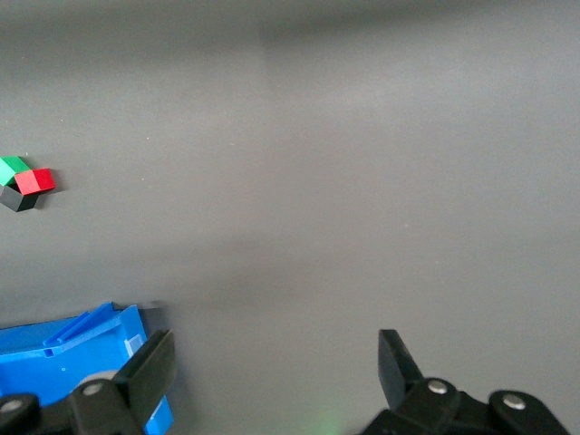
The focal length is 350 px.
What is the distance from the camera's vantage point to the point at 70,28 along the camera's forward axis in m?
0.544

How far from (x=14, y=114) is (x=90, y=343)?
1.381ft

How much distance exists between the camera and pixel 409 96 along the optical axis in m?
0.540

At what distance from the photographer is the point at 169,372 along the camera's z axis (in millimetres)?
146

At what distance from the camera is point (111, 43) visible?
546mm

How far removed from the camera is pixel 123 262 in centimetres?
62.9

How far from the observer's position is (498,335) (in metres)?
0.622

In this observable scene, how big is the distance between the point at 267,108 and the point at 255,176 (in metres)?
0.110

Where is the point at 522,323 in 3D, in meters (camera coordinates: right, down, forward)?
(0.407, 0.184, 0.614)

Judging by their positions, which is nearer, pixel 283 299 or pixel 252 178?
pixel 252 178

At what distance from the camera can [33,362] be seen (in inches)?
26.69

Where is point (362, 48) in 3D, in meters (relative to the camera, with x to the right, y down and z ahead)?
(0.107, -0.258, 0.528)

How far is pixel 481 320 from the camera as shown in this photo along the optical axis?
617 millimetres

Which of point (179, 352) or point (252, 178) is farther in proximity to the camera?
point (179, 352)

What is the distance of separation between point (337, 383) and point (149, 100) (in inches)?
23.78

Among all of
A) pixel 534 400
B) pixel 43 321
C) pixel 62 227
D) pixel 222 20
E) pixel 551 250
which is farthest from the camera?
pixel 43 321

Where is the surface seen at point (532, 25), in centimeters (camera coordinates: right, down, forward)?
(35.0, -28.2, 50.8)

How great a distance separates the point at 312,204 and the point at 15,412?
0.511 meters

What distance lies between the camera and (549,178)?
0.555 m

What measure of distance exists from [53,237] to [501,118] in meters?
0.785

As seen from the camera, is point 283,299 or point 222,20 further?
point 283,299

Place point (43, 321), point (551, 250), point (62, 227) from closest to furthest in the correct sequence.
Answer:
point (551, 250) → point (62, 227) → point (43, 321)

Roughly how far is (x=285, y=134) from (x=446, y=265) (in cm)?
35.1
